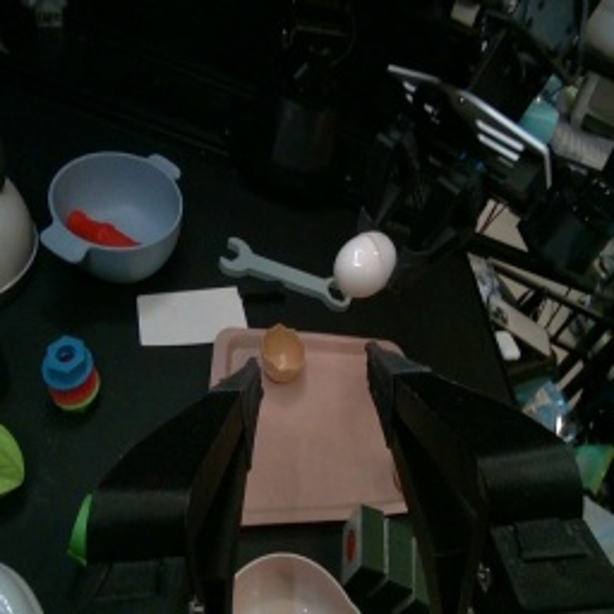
At what distance from the camera does the grey wrench seen at 265,265 appear? Measure in cm.
44.2

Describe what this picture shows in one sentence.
A black gripper is over a dark table holding a pink tray with a brown eggshell-like piece on it, a toy wrench, a white egg-shaped object, a white card, bowls and other small toys.

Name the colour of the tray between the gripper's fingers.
Pink

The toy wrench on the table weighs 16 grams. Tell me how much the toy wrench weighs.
The toy wrench weighs 16 grams.

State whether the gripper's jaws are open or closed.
Open

